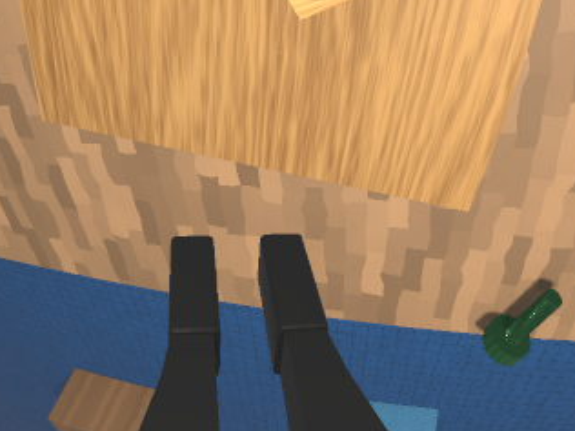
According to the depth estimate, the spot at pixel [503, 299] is 53 cm from the camera.
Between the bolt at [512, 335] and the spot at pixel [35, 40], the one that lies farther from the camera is the bolt at [512, 335].
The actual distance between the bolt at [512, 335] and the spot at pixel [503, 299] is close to 4 cm.
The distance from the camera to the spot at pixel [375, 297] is 56 cm.
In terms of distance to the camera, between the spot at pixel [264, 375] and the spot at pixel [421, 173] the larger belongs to the spot at pixel [264, 375].
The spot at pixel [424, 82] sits 39 cm from the camera.
